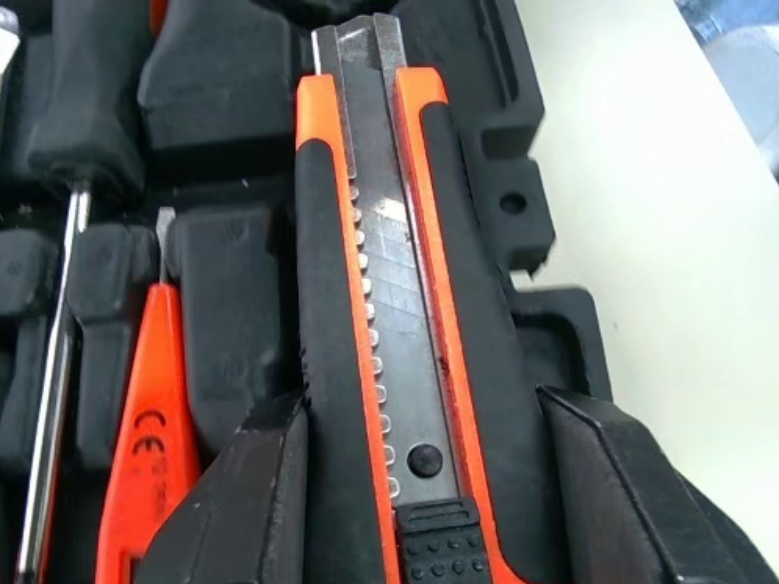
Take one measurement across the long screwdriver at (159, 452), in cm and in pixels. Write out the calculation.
Physical size ≈ 1.4 cm
Edges: (117, 445), (197, 460)
Size in pixels = sqrt((197 - 117)^2 + (460 - 445)^2) = 81 px
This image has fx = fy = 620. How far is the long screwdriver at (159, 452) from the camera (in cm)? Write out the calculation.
Depth = focal length * physical size / size in pixels = 620 * 1.4 / 81 = 10.7 cm
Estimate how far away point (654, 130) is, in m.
0.152
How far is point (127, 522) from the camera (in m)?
0.103
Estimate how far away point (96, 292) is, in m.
0.118
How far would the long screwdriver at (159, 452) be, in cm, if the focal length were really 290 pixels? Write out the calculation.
Depth = focal length * physical size / size in pixels = 290 * 1.4 / 81 = 5.0 cm
